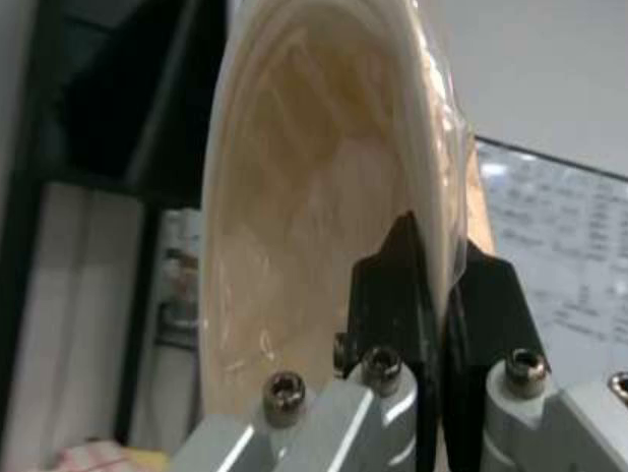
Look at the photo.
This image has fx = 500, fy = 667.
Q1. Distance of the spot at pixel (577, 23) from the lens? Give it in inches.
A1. about 90.4 in

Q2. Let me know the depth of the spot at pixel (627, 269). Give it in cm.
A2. about 222.0 cm

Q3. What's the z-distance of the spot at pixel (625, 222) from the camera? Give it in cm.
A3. about 221.5 cm

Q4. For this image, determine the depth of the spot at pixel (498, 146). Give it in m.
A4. about 2.274 m

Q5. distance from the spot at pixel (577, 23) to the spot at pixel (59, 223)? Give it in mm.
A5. about 2366 mm

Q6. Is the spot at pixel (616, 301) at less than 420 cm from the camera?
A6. yes

